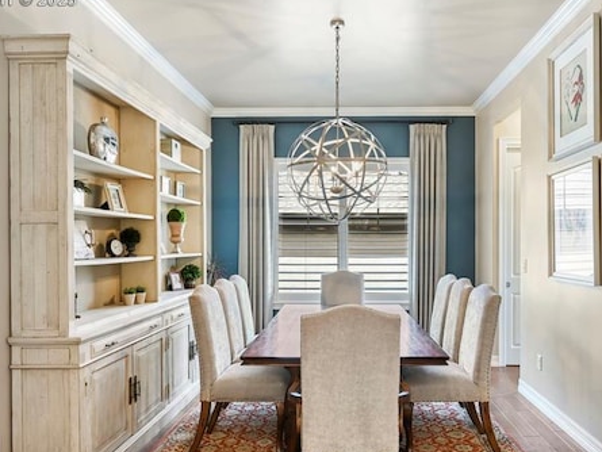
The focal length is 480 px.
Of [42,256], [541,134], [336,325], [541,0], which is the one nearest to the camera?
[336,325]

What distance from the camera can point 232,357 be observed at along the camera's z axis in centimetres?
354

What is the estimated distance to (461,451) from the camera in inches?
117

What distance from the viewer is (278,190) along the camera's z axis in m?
5.86

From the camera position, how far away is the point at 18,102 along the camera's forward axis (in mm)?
2644

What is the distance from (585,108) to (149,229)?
315cm

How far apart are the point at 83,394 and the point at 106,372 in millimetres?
240

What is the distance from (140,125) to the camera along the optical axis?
12.4 feet

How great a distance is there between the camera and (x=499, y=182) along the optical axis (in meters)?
5.10

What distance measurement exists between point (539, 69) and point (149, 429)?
4.00 metres

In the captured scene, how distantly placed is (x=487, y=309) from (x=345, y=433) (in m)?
1.18

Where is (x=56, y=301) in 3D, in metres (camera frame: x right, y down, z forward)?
(-1.24, 0.39, 2.59)

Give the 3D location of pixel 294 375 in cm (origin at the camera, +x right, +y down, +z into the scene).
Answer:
(-4, 90, 288)

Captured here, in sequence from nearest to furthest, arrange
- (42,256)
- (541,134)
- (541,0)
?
(42,256) → (541,0) → (541,134)

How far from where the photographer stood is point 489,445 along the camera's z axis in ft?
9.93

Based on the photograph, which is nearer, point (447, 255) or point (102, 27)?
point (102, 27)

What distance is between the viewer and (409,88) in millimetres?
4958

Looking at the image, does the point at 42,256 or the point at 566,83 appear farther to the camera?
the point at 566,83

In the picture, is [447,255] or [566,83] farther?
[447,255]

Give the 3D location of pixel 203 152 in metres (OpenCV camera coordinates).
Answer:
(-0.96, -0.73, 4.98)

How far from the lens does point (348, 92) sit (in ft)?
16.9

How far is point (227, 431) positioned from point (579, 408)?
243 centimetres

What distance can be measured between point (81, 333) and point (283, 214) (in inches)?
134
